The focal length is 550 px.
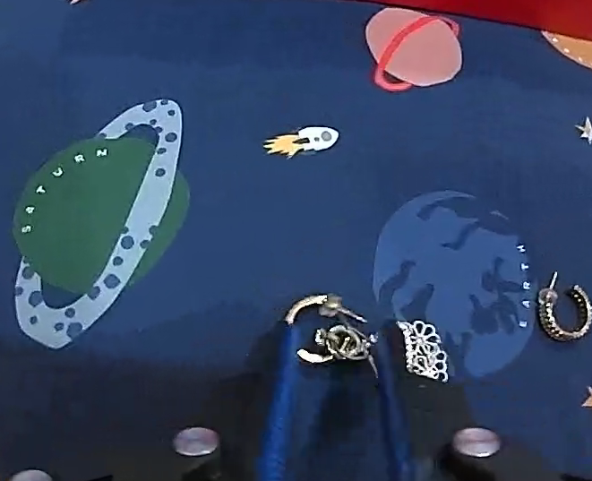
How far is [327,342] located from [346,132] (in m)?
0.062

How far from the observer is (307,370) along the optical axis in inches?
5.22

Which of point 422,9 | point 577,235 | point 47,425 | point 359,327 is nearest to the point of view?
point 47,425

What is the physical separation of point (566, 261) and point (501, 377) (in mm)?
44

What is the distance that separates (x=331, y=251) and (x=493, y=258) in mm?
48

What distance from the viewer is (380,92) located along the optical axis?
166 millimetres

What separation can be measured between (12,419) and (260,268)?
0.074 meters

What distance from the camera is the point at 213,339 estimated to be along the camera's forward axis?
0.431 ft

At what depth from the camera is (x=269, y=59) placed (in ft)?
0.540

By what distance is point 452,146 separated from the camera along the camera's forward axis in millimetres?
164

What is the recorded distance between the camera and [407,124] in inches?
6.44

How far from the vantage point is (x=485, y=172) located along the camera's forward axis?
16.2 centimetres

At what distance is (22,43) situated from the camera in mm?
153

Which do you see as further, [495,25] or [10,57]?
[495,25]

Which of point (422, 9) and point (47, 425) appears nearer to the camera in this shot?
point (47, 425)

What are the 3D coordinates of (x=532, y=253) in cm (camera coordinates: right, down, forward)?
(7.1, 0.5, 15.5)

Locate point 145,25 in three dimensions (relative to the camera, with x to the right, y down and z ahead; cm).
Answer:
(-4.9, -6.8, 16.3)
